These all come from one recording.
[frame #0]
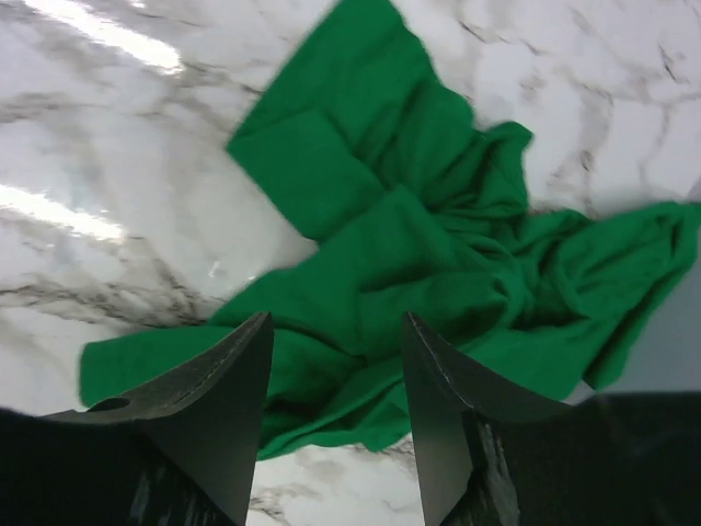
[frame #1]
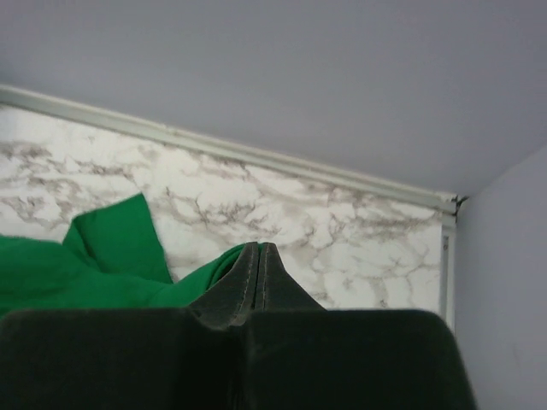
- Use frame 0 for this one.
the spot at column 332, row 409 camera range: 22.4 cm
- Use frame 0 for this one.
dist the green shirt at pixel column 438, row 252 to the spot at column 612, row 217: 13.8 cm
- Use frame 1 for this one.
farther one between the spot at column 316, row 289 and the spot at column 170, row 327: The spot at column 316, row 289
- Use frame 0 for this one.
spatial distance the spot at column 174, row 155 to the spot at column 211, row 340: 10.2 cm
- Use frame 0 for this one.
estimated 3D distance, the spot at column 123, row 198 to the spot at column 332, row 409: 15.8 cm
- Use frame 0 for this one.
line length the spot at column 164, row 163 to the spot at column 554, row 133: 22.5 cm
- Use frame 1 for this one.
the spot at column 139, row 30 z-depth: 42.5 cm
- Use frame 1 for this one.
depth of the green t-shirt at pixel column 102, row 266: 48.3 cm
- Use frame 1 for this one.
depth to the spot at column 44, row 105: 59.9 cm
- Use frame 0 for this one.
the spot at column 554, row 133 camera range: 25.8 cm
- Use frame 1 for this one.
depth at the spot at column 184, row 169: 56.8 cm
